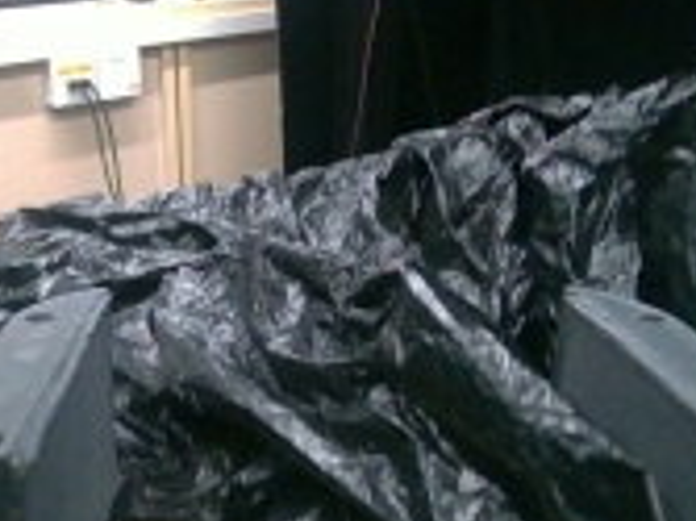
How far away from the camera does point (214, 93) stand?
1.715 meters

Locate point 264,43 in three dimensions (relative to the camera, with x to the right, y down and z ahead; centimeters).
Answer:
(-16.4, -41.3, 174.7)

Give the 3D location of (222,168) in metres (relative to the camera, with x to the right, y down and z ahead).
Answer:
(-0.251, -0.180, 1.787)

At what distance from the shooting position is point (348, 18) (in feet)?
4.934

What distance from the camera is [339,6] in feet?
4.928

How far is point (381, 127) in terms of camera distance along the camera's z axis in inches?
61.11

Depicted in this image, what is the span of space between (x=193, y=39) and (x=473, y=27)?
490 mm

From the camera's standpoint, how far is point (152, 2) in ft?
5.414

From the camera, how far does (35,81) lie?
1.481m

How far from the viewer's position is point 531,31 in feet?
5.052

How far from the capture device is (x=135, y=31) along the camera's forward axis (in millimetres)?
1557

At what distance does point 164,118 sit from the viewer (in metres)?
1.665

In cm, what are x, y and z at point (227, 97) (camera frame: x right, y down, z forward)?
(-23.6, -31.0, 173.5)
